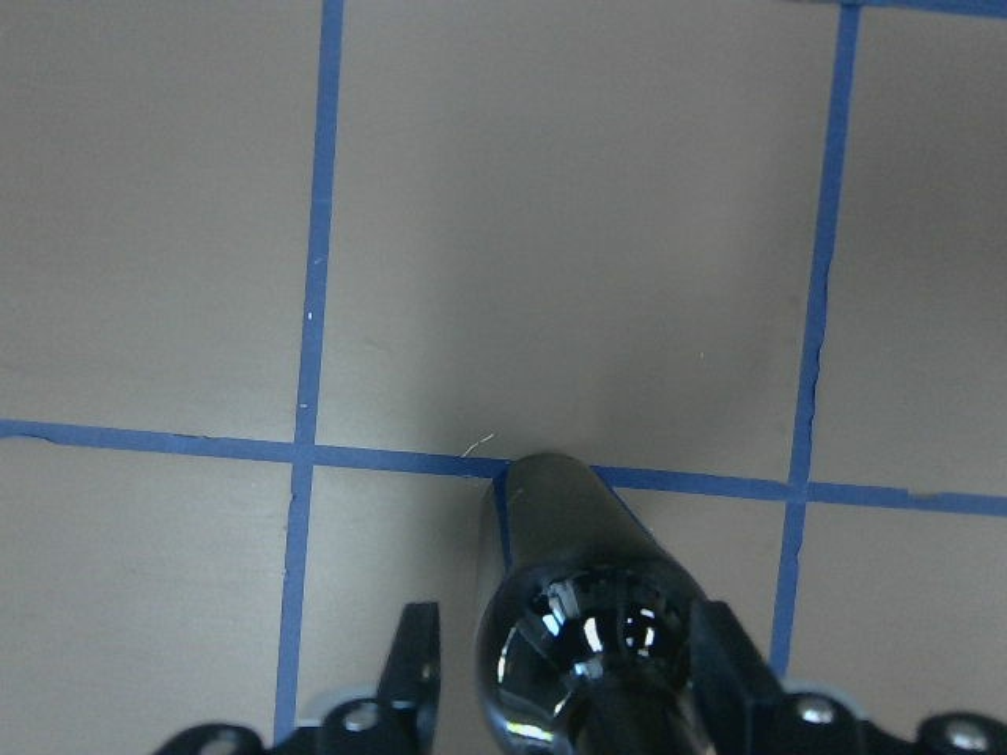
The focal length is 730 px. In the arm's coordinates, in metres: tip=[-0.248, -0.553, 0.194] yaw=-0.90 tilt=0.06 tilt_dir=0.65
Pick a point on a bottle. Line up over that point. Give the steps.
Bottle: pixel (582, 645)
Spot straight below the gripper: (556, 602)
Gap right in the image ≈ 0.006 m
Gap up in the image ≈ -0.007 m
Image right, in the arm's axes = (cos(yaw), sin(yaw)) = (cos(-0.90), sin(-0.90)) = (0.622, -0.783)
Image up, in the arm's axes = (-sin(yaw), cos(yaw)) = (0.783, 0.622)
Move = gap right * image right + gap up * image up = 0.006 * (0.622, -0.783) + (-0.007) * (0.783, 0.622) = (-0.002, -0.009) m
Target = tip + move = (-0.248, -0.553) + (-0.002, -0.009) = (-0.250, -0.562) m
Distance to move = sqrt((-0.002)^2 + (-0.009)^2) = 0.009 m
Lined up already (within 0.02 m)? 0.009 < 0.02, so yes
